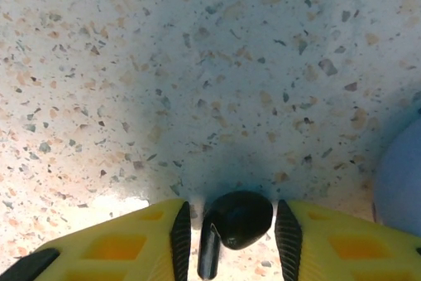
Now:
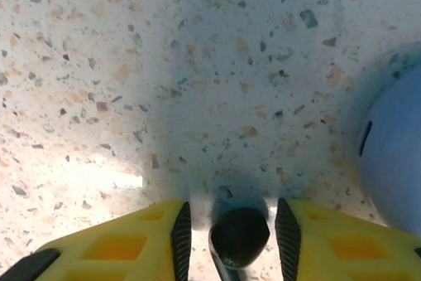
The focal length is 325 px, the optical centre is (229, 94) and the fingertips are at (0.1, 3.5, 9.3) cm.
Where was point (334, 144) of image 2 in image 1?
[365, 182]
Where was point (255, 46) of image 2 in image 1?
[279, 97]
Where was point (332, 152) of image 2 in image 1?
[363, 189]
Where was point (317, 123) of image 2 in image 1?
[346, 163]
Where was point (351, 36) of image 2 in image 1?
[372, 79]
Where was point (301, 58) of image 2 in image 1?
[324, 104]
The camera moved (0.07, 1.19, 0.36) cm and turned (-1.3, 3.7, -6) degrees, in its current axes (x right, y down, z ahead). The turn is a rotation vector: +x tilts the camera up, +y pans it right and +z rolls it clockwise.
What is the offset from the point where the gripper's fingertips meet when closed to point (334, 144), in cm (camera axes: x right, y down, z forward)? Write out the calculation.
In image 1: (365, 182)
Lens distortion: small
Without the rotation = (365, 182) rotated by (1.3, -3.7, 6) degrees = (331, 184)
Shift in y = 184 - 144 = 40 px
Pixels from centre = 184 - 94 = 90 px
Depth = (focal length * move down - pixels from centre * move ahead) / shift = (325 * 1.19 - 90 * 0.36) / 40 = (386.75 - 32.4) / 40 = 354.35 / 40 = 8.9 cm
Right of the camera = (x - centre x) * depth / focal length = (334 - 229) * 8.9 / 325 = 2.9 cm
Down from the camera = (y - centre y) * depth / focal length = (144 - 94) * 8.9 / 325 = 1.4 cm
Offset = (right, down, depth) - fingertips = (2.9, 1.4, 8.9) - (0.1, 3.5, 9.3) = (2.8, -2.1, -0.4) cm
Between the fingers? no
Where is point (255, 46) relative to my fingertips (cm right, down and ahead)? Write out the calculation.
In image 1: (279, 97)
Lens distortion: small
Without the rotation = (279, 97) rotated by (1.3, -3.7, 6) degrees = (258, 94)
Shift in y = 94 - 46 = 48 px
Pixels from centre = 94 - 94 = 0 px
Depth = (focal length * move down - pixels from centre * move ahead) / shift = (325 * 1.19 - 0 * 0.36) / 48 = (386.75 - 0) / 48 = 386.75 / 48 = 8.1 cm
Right of the camera = (x - centre x) * depth / focal length = (255 - 229) * 8.1 / 325 = 0.6 cm
Down from the camera = (y - centre y) * depth / focal length = (46 - 94) * 8.1 / 325 = -1.2 cm
Offset = (right, down, depth) - fingertips = (0.6, -1.2, 8.1) - (0.1, 3.5, 9.3) = (0.5, -4.7, -1.2) cm
Between the fingers? no
